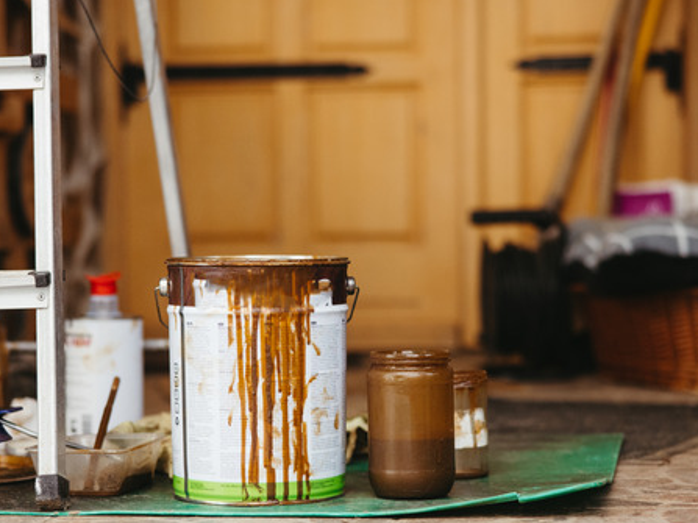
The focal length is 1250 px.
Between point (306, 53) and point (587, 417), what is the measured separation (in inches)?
72.3

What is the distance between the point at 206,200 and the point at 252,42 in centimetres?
51

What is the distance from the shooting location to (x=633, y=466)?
181 cm

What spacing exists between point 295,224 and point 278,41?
56cm

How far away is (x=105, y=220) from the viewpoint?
3.83m

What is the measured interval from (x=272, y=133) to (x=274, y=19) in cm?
35

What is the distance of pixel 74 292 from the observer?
3649 millimetres

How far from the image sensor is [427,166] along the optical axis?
3.82m

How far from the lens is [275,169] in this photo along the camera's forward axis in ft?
12.7

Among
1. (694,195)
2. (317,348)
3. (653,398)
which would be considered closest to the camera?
(317,348)

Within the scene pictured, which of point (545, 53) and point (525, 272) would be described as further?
point (545, 53)

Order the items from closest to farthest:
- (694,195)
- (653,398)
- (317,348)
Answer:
(317,348) → (653,398) → (694,195)

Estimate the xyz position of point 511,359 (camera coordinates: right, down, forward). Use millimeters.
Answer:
(441, 267, 3394)

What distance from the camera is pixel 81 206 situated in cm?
366

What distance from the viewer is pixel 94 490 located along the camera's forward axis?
159cm

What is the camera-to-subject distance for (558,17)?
3.77 metres

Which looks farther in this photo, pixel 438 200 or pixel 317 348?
pixel 438 200

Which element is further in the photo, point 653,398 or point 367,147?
point 367,147

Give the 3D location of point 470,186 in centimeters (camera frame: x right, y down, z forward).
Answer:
(37, -23, 378)

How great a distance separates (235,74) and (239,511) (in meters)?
2.55

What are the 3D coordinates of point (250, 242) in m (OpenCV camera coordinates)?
(-0.31, -0.06, 3.87)

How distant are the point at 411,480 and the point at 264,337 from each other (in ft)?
0.82

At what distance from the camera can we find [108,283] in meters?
1.92
